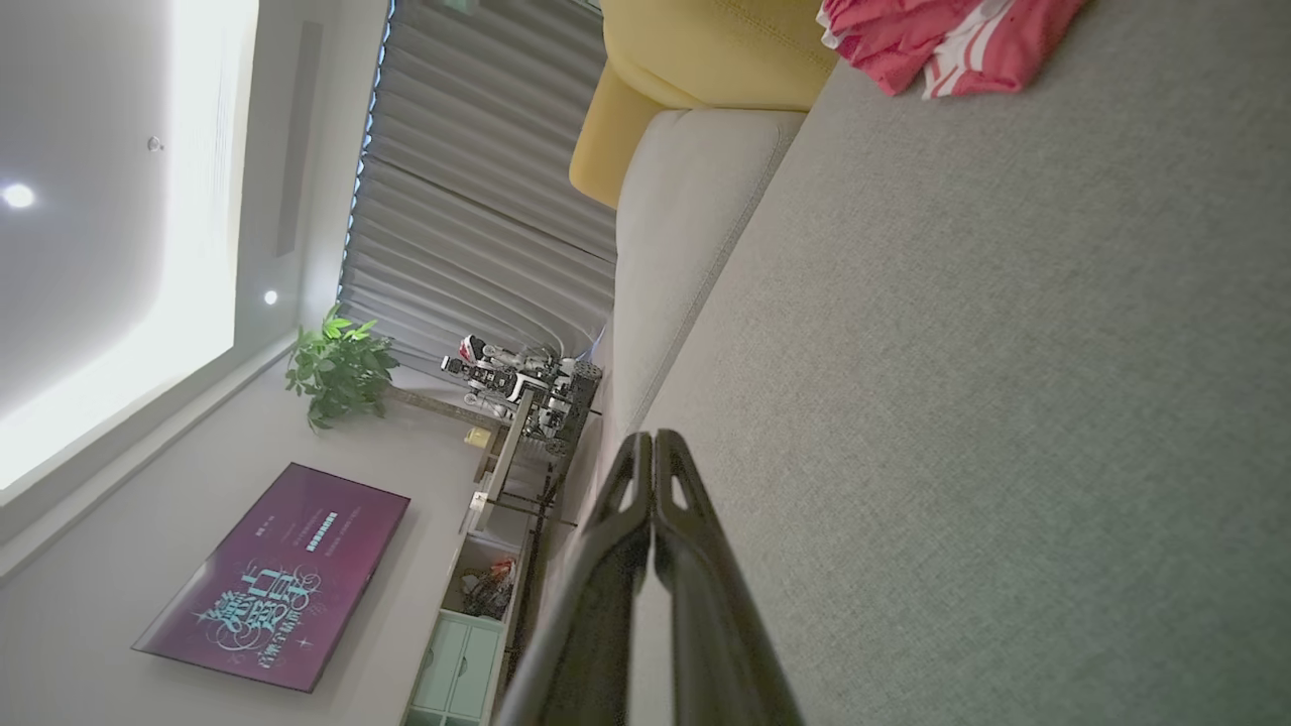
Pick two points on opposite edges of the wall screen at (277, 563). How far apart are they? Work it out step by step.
True span ~ 108.5 cm
Opposite edges: (222, 671), (325, 473)
Span in pixels = sqrt((325 - 222)**2 + (671 - 473)**2) = 223 px
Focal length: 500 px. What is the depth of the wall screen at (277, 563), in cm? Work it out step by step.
Depth = focal length * true span / span in pixels = 500 * 108.5 / 223 = 243.3 cm
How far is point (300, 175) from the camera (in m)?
3.337
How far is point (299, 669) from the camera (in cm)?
205.3
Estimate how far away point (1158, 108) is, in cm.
14.6
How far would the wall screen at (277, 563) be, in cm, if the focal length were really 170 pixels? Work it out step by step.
Depth = focal length * true span / span in pixels = 170 * 108.5 / 223 = 82.7 cm
